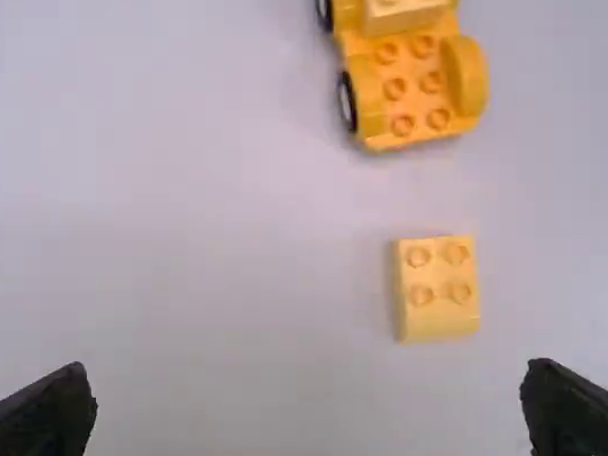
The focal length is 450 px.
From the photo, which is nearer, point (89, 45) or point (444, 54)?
point (444, 54)

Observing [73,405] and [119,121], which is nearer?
[73,405]

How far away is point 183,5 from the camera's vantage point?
20.9 centimetres

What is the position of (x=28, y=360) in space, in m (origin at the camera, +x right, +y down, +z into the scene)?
(-0.130, 0.063, 0.210)

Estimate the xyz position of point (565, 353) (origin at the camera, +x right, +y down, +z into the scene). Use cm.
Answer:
(12.7, 6.1, 21.4)

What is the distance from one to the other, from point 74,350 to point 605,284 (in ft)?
0.841

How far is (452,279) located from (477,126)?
7.6 centimetres

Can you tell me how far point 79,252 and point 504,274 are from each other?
203 mm

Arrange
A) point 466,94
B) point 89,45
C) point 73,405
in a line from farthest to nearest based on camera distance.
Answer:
point 89,45, point 466,94, point 73,405

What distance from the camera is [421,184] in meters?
0.212

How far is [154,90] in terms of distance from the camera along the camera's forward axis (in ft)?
0.688

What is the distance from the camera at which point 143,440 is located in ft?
0.694

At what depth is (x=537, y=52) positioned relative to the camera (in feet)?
0.697

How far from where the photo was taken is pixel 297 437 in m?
0.213

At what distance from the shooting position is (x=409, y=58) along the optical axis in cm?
18.9

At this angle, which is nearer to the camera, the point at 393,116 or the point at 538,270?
the point at 393,116

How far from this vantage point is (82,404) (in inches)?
3.59

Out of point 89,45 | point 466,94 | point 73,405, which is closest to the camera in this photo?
point 73,405

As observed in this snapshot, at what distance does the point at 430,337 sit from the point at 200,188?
12.5cm

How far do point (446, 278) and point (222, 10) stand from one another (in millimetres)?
161

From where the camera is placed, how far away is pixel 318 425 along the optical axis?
0.698 feet

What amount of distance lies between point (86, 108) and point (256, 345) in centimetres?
13.8

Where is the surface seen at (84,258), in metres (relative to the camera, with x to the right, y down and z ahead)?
(-0.104, 0.015, 0.210)
